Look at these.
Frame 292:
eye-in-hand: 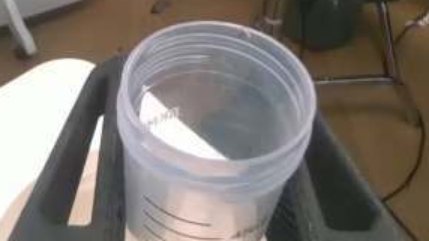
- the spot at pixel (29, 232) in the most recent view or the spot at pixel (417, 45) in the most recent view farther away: the spot at pixel (417, 45) in the most recent view
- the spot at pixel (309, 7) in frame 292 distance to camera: 1.35 m
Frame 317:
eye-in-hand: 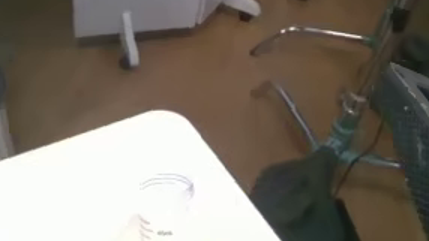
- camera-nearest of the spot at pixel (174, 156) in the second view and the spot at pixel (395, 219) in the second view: the spot at pixel (174, 156) in the second view
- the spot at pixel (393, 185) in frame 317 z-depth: 1.36 m
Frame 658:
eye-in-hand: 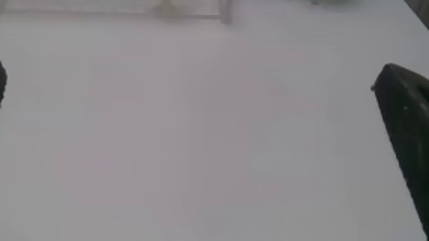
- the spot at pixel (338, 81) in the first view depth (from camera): 1.20 m
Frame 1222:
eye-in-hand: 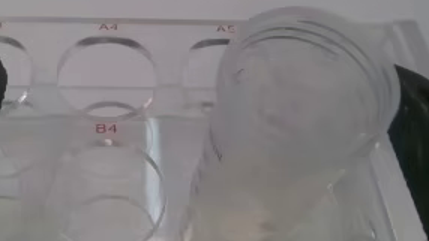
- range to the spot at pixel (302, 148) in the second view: 1.38 m
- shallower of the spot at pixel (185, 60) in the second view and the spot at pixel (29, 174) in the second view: the spot at pixel (29, 174) in the second view
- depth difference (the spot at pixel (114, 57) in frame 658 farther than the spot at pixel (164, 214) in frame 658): 0.11 m
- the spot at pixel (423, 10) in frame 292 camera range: 1.63 m
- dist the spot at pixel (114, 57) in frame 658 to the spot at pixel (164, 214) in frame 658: 0.17 m
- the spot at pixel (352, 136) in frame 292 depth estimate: 1.24 m
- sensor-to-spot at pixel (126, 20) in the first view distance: 1.42 m
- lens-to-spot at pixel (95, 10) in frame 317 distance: 1.40 m
